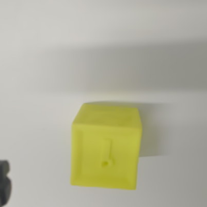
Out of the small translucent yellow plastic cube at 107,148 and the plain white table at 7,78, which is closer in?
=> The small translucent yellow plastic cube.
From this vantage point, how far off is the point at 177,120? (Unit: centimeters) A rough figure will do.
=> 25 centimeters.
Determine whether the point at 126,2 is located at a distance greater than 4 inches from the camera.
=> Yes.
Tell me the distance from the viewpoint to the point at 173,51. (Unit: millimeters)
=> 229 millimeters.
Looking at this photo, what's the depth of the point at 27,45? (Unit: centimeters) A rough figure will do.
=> 24 centimeters.
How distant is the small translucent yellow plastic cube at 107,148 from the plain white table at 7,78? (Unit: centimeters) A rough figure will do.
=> 12 centimeters.
